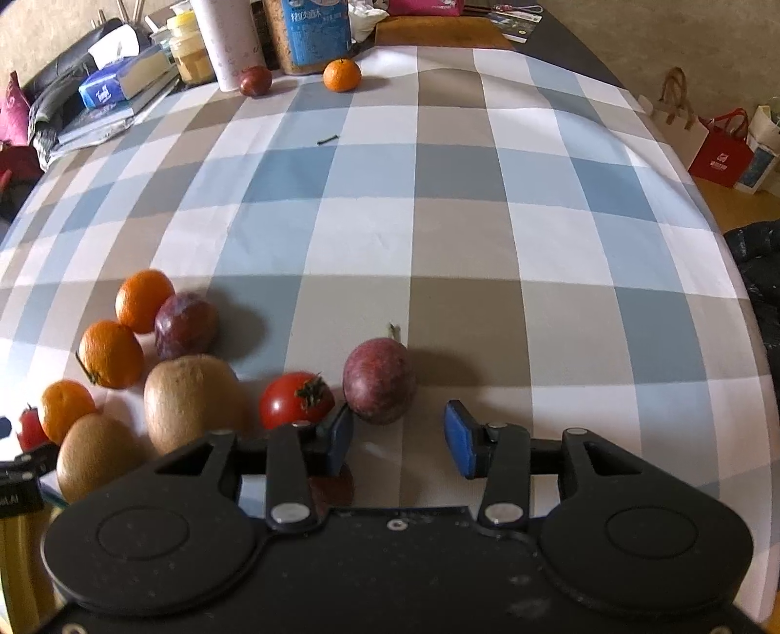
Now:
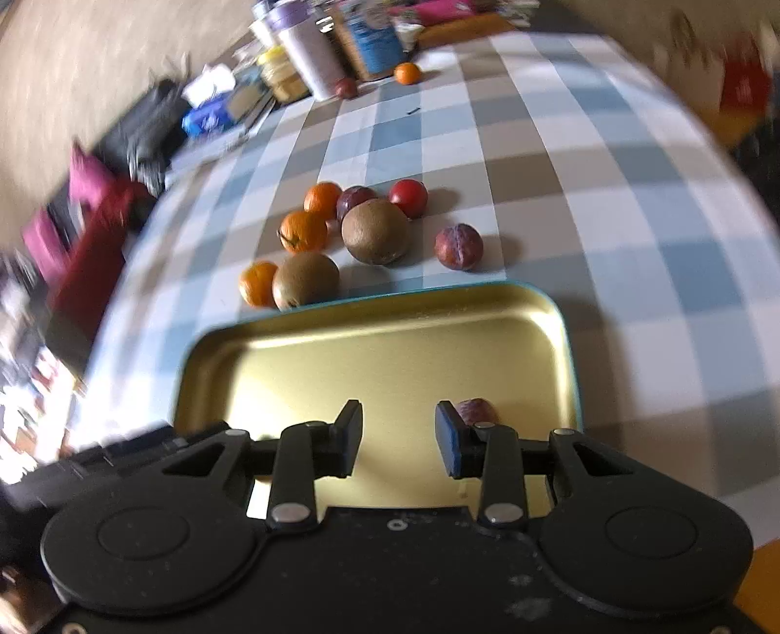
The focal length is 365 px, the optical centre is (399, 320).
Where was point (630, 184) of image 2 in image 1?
[634, 377]
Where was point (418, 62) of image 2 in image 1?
[362, 61]
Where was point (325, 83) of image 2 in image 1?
[231, 69]
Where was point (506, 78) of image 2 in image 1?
[480, 116]
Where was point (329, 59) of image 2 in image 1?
[245, 37]
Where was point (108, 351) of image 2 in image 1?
out of view
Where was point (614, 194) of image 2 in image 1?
[608, 398]
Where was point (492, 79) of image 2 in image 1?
[458, 111]
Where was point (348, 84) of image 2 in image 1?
[258, 75]
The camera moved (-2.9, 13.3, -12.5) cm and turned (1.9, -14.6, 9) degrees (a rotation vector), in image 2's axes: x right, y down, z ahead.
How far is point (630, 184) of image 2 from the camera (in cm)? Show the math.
Match in image 1: (634, 377)
Lens distortion: too large to triangulate
Depth by eye ≈ 25.7 cm
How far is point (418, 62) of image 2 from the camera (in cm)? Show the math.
Match in image 1: (362, 61)
Lens distortion: too large to triangulate
Depth by eye ≈ 47.3 cm
